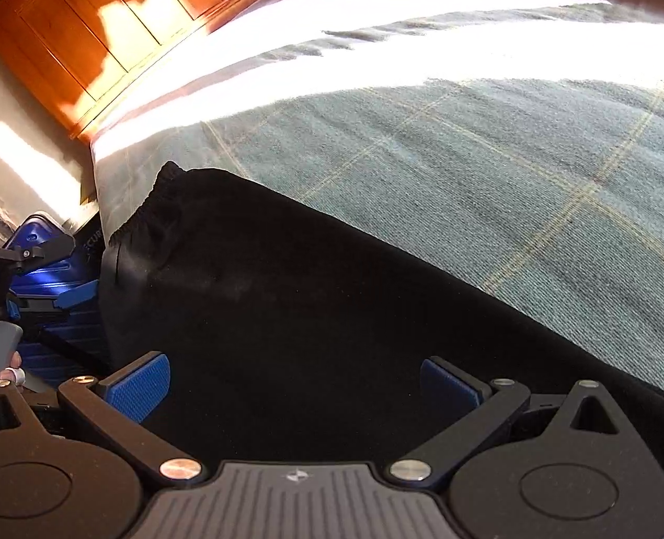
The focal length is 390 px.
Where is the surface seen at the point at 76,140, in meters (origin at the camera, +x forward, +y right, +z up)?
(1.020, -0.818, 0.423)

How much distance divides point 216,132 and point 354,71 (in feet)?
0.61

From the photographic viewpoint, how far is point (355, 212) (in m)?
0.27

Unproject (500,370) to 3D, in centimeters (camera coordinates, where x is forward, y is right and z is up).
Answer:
(16.2, 7.7, -4.5)

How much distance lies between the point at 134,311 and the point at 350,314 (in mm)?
207

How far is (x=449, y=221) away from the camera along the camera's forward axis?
0.23 metres

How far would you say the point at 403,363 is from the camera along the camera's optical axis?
0.19 m

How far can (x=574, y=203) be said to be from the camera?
198 millimetres

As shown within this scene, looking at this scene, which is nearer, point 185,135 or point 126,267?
point 126,267

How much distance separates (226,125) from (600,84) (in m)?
0.42

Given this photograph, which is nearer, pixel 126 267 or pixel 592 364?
pixel 592 364

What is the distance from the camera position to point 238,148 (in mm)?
404

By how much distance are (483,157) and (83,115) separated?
112.5cm

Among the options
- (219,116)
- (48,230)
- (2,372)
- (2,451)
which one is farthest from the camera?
(48,230)

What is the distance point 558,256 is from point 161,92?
0.83 metres

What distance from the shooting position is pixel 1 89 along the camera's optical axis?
77.9 cm

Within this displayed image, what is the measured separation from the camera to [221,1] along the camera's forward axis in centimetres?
94.5

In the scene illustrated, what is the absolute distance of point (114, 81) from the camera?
0.91 m

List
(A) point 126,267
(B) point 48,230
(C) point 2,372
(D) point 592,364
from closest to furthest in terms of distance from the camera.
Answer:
(D) point 592,364, (C) point 2,372, (A) point 126,267, (B) point 48,230

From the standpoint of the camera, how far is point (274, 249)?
270 mm

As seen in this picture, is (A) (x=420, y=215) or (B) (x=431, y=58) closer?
(A) (x=420, y=215)

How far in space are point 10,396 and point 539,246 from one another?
0.23m

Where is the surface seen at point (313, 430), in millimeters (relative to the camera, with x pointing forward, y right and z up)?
(191, -9, -83)
